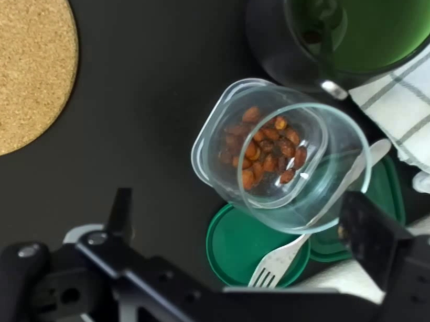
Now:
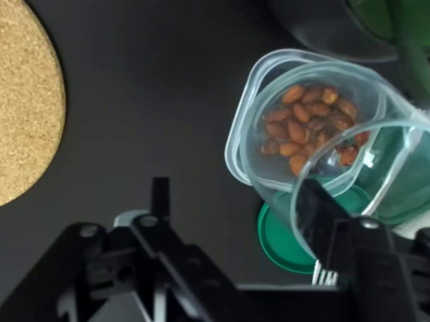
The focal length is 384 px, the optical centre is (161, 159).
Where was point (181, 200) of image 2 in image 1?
[147, 192]
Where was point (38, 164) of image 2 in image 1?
[35, 127]
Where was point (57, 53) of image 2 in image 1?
[79, 41]
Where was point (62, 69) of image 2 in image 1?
[79, 55]
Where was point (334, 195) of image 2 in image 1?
[275, 213]
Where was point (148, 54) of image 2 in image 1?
[149, 61]
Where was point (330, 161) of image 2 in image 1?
[276, 182]
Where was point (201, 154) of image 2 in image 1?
[173, 154]
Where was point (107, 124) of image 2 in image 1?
[102, 109]
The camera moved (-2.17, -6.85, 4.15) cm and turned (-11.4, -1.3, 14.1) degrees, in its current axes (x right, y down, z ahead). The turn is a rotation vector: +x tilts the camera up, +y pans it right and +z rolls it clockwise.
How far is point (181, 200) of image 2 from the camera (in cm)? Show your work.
In image 1: (147, 192)
Lens distortion: small
Without the rotation = (147, 192) rotated by (11.4, 1.3, -14.1) degrees = (155, 117)
Disparity in y = 117 - 200 = -83 px
Pixels from centre = 117 - 159 = -42 px
Depth = (focal length * move down - pixels from centre * move ahead) / disparity = (384 * (-6.85) - (-42) * 4.15) / (-83) = (-2630.4 - (-174.3)) / (-83) = -2456.1 / (-83) = 29.6 cm
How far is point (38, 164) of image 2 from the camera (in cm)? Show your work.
In image 1: (35, 127)
Lens distortion: small
Without the rotation = (35, 127) rotated by (11.4, 1.3, -14.1) degrees = (27, 81)
Disparity in y = 81 - 164 = -83 px
Pixels from centre = 81 - 159 = -78 px
Depth = (focal length * move down - pixels from centre * move ahead) / disparity = (384 * (-6.85) - (-78) * 4.15) / (-83) = (-2630.4 - (-323.7)) / (-83) = -2306.7 / (-83) = 27.8 cm
